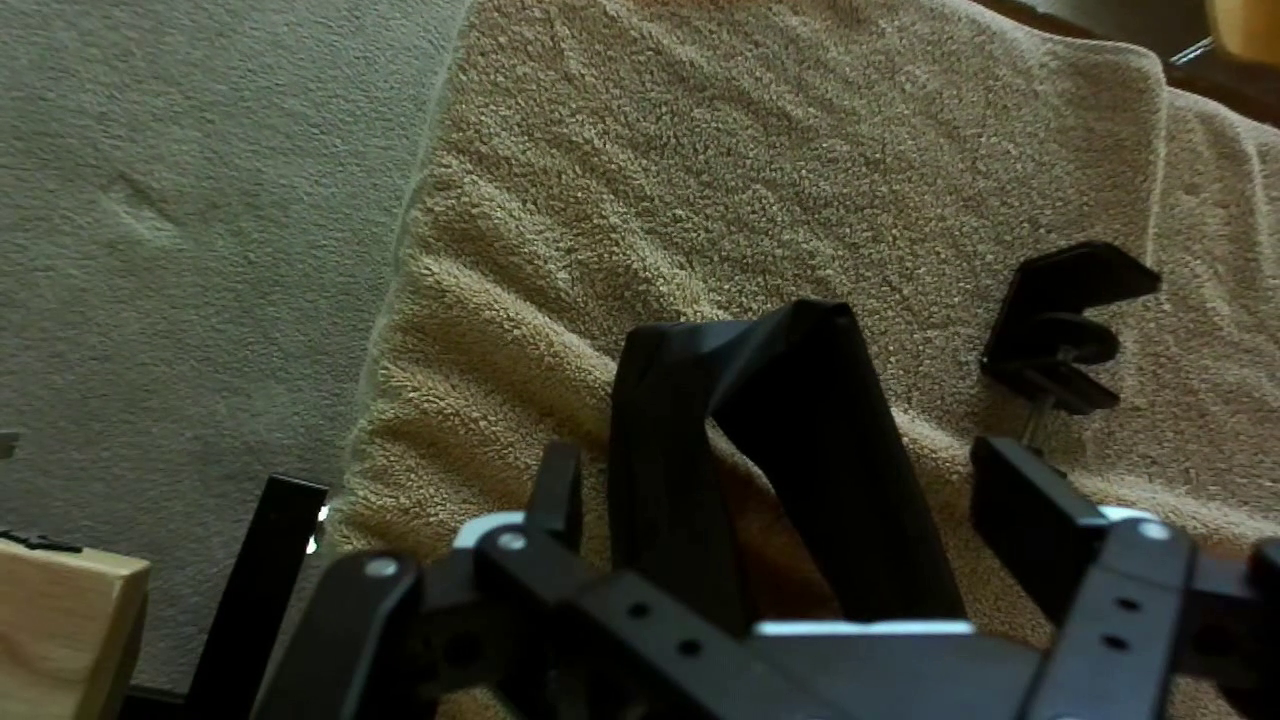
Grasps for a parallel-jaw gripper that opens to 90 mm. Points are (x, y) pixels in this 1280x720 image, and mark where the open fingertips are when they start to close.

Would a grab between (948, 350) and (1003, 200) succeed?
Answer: No

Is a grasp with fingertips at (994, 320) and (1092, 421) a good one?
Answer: Yes

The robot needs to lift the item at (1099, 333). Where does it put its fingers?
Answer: [[999, 392], [1050, 246]]

